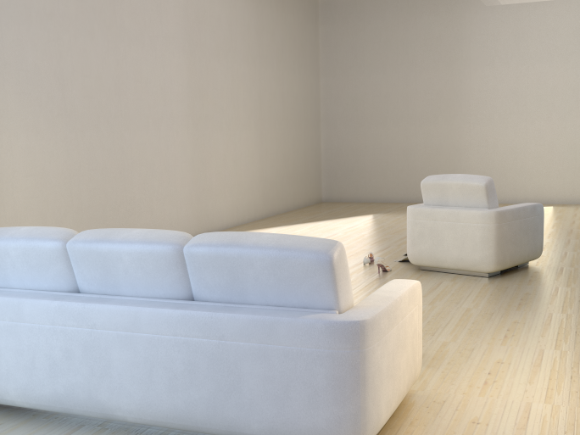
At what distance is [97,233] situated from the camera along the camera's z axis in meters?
3.21

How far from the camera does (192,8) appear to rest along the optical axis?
362 inches

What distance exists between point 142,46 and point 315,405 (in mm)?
6232

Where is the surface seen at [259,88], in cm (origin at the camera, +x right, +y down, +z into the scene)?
(-45, -187, 1106)

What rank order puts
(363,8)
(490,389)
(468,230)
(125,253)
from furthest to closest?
1. (363,8)
2. (468,230)
3. (490,389)
4. (125,253)

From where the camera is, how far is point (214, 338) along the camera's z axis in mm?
2896

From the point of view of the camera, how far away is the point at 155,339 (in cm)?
300

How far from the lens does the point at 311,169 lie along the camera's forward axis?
13.2 metres

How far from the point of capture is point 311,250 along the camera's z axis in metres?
2.81

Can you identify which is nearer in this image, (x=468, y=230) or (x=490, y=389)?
(x=490, y=389)

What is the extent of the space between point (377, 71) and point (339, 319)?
10.9 m

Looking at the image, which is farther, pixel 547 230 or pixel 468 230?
pixel 547 230

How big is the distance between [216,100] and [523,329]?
610cm

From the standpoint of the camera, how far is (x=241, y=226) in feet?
33.9

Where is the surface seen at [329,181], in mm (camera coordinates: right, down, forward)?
(711, -639, 13655)

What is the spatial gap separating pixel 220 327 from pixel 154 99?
5.96 metres

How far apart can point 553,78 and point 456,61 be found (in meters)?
1.55

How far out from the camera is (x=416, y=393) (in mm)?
3574

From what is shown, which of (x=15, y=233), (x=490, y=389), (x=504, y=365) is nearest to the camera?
(x=15, y=233)

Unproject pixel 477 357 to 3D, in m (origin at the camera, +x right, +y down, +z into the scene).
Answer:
(1.03, 0.77, 4.12)

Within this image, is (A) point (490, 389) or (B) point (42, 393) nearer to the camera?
(B) point (42, 393)

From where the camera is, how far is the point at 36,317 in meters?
3.22

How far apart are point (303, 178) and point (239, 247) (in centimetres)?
997
